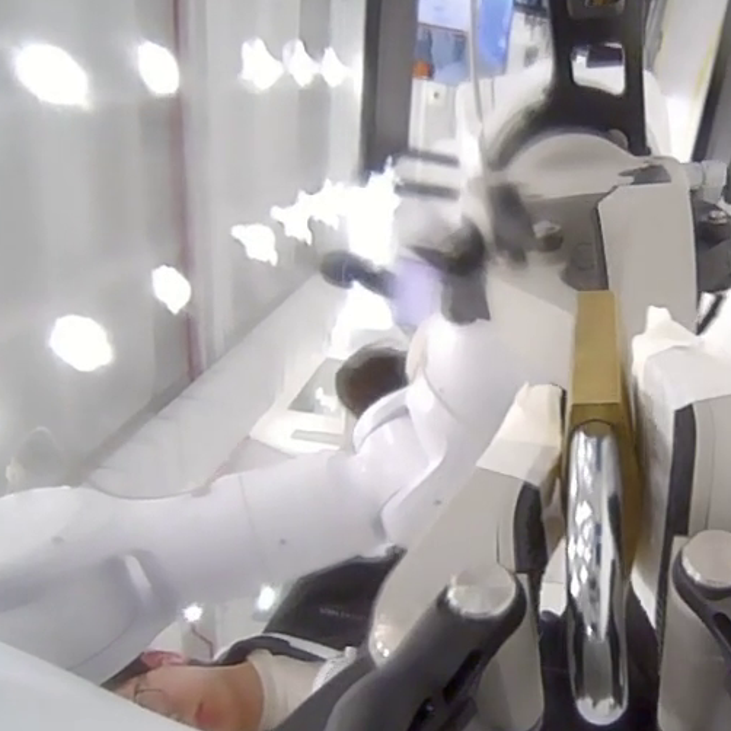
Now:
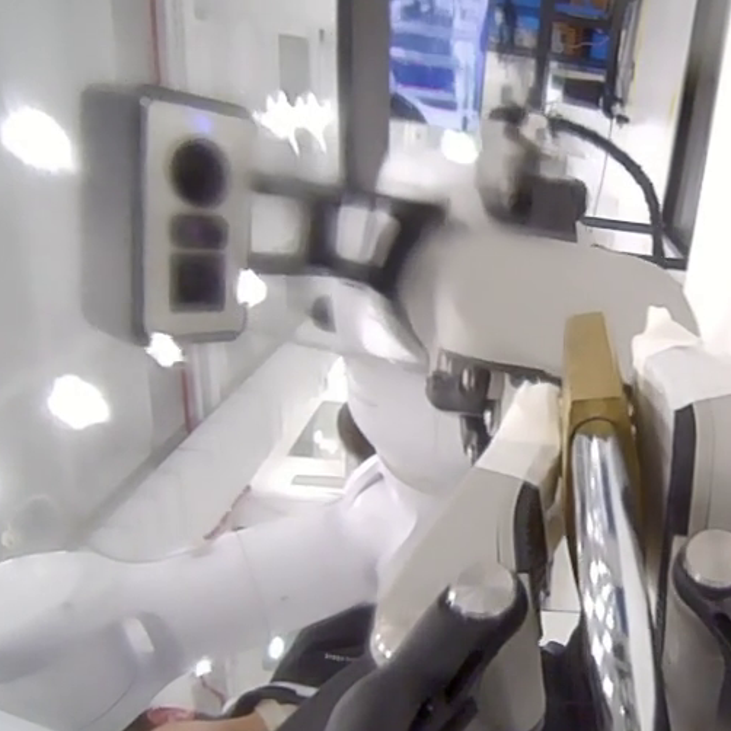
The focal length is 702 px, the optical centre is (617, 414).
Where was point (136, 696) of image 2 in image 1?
[135, 635]
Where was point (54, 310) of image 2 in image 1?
[62, 249]
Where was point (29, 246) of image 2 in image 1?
[40, 182]
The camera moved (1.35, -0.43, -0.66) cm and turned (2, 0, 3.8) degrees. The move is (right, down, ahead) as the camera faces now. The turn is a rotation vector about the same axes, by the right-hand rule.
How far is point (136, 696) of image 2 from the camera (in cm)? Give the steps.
Same point in image 1: (135, 635)
Lens distortion: too large to triangulate
Depth by eye ~ 46.6 cm
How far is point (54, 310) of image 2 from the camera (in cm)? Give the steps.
Same point in image 1: (62, 249)
Lens distortion: too large to triangulate
Depth by eye ~ 428.9 cm
